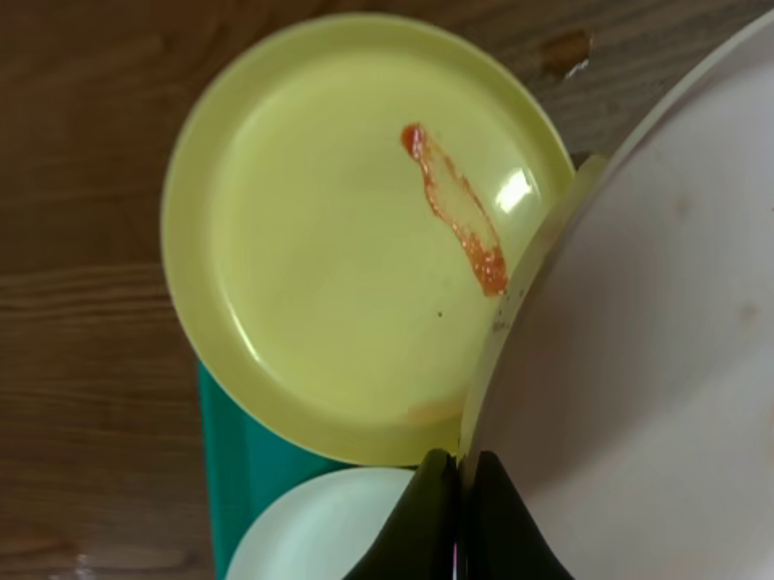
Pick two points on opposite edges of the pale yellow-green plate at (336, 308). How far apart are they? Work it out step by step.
Physical size ≈ 15.5 cm
Edges: (175, 153), (478, 284)
Size in the image = √((478 − 175)² + (284 − 153)²) = 330 px
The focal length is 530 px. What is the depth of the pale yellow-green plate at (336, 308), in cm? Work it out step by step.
Distance from the camera = focal length × physical size ÷ size in the image = 530 × 15.5 ÷ 330 = 24.9 cm
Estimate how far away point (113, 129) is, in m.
0.268
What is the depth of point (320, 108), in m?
0.242
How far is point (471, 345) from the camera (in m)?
0.233
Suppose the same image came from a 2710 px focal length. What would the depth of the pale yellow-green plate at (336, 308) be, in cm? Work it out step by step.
Distance from the camera = focal length × physical size ÷ size in the image = 2710 × 15.5 ÷ 330 = 127.3 cm
